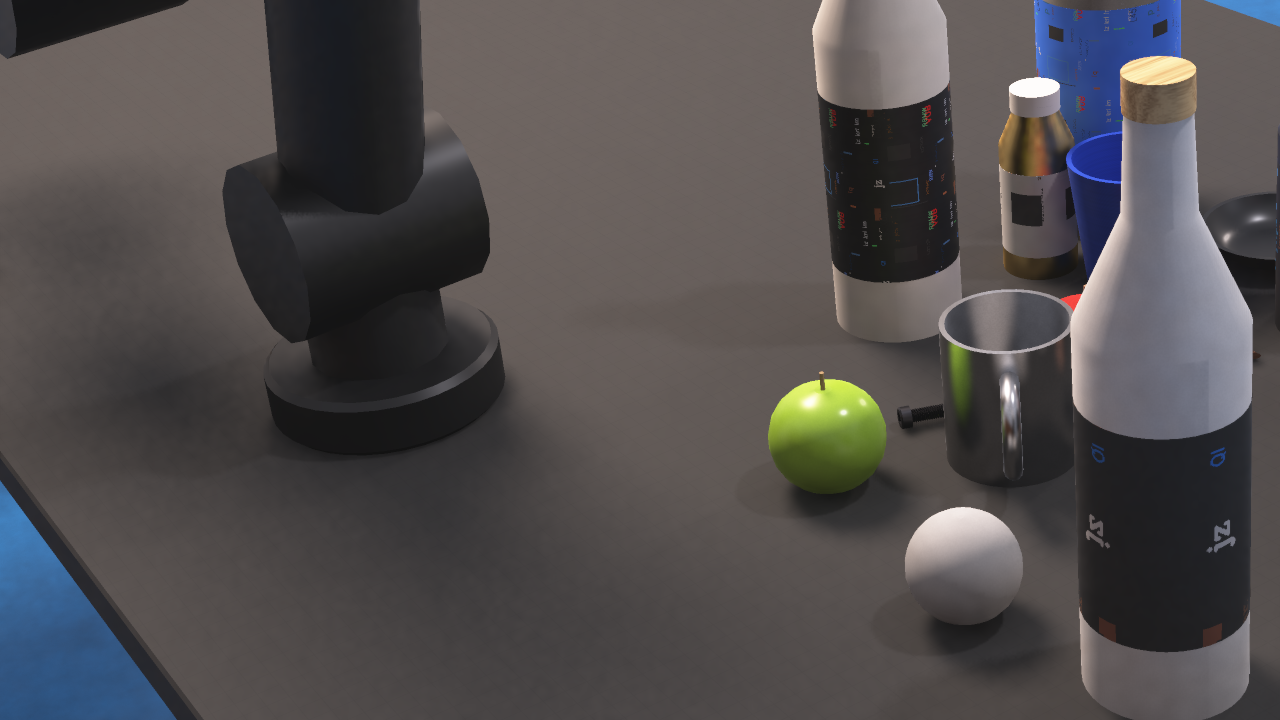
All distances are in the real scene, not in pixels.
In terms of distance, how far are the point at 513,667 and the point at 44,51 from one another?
1055 millimetres

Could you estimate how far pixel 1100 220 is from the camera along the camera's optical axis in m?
1.386

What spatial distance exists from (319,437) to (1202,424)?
0.557 metres

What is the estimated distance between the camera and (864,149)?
1.346 meters

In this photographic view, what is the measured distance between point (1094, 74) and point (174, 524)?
0.606 meters

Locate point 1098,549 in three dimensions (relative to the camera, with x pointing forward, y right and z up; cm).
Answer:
(104.1, 20.2, -8.3)

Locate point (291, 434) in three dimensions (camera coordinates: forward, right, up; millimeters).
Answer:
(1374, -202, -43)

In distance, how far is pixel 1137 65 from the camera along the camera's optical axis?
961mm

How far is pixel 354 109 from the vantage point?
4.135ft

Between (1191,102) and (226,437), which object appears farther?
(226,437)

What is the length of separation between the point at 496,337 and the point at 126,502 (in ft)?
0.767

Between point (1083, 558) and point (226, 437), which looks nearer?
point (1083, 558)

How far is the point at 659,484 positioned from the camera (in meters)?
1.295

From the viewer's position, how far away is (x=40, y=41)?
1.417m

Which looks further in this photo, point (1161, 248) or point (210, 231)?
point (210, 231)

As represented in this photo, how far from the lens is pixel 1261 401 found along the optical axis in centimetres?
129.8

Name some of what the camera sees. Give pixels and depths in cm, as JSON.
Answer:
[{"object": "mug", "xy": [1008, 390], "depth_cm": 120.1}, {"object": "ball", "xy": [963, 566], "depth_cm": 111.5}]

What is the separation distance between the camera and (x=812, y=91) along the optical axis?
1752 mm
